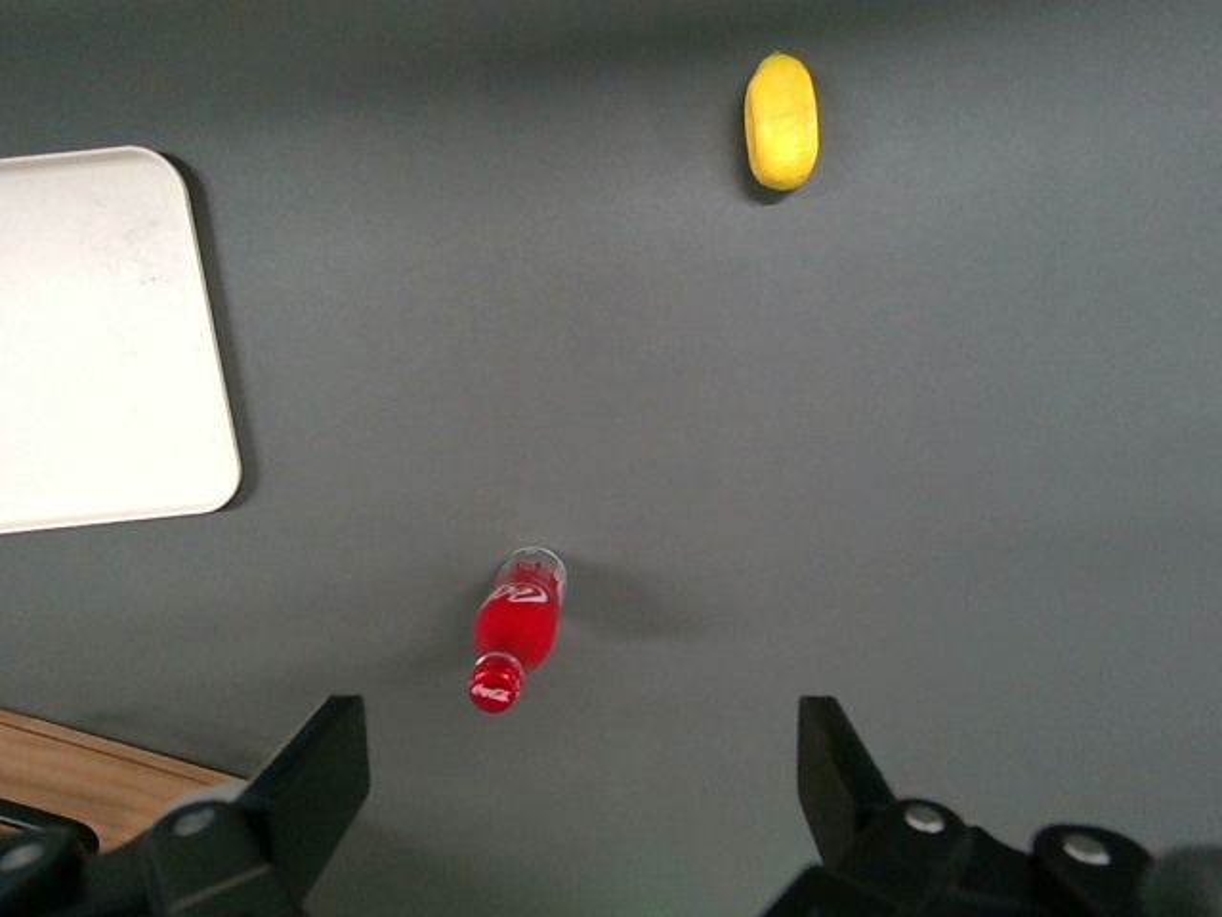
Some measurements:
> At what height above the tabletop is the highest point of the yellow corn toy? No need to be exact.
Roughly 54 millimetres
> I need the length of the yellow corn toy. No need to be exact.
Roughly 89 millimetres
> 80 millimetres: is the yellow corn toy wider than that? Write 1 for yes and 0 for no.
0
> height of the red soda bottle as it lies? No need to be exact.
Roughly 186 millimetres
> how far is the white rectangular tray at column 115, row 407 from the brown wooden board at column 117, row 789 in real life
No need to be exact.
Roughly 302 millimetres
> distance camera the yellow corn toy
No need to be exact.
Roughly 483 millimetres
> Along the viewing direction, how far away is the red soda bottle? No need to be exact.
Roughly 448 millimetres
